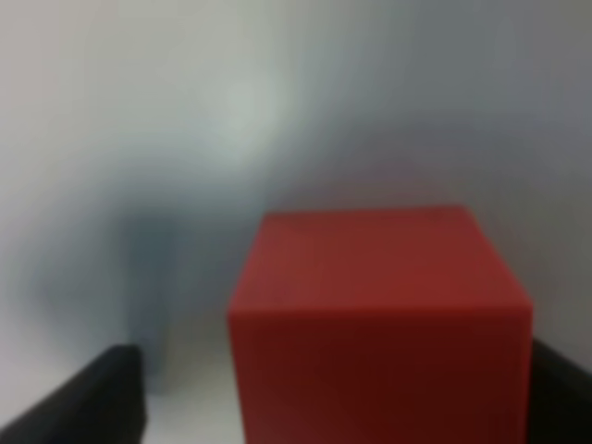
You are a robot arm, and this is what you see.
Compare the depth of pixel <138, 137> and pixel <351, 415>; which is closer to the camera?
Pixel <351, 415>.
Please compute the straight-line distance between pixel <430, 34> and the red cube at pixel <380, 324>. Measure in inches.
2.1 inches.
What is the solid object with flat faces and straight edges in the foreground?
It is a red cube or block.
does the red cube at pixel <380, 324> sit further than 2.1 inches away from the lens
Yes.
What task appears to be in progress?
A gripper appears to be grasping or handling a red block.
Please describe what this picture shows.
The picture shows a close view of a red block between two dark, blurred shapes at the lower edges, which are probably gripper fingers, against a blurry grey background.
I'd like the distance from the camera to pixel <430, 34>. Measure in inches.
4.0 inches.
